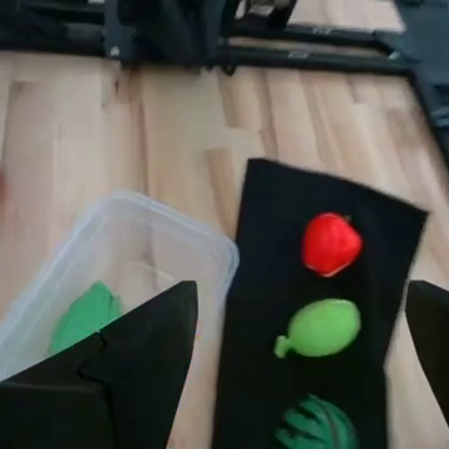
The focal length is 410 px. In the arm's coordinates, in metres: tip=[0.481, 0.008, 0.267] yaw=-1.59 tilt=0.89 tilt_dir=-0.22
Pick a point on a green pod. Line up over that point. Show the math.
Green pod: pixel (327, 323)
Going straight down, the gripper lands at: (204, 401)
Error right in the image ~ 0.099 m
Error up in the image ~ 0.063 m
Image right, in the arm's axes = (cos(yaw), sin(yaw)) = (cos(-1.59), sin(-1.59)) = (-0.019, -1.000)
Image up, in the arm's axes = (-sin(yaw), cos(yaw)) = (1.000, -0.019)
Move = error right * image right + error up * image up = 0.099 * (-0.019, -1.000) + 0.063 * (1.000, -0.019) = (0.061, -0.100) m
Target = tip + move = (0.481, 0.008) + (0.061, -0.100) = (0.542, -0.092) m
Distance to move = sqrt(0.061**2 + (-0.100)**2) = 0.117 m
Lined up before the move (within 0.02 m)? 0.117 >= 0.02, so no
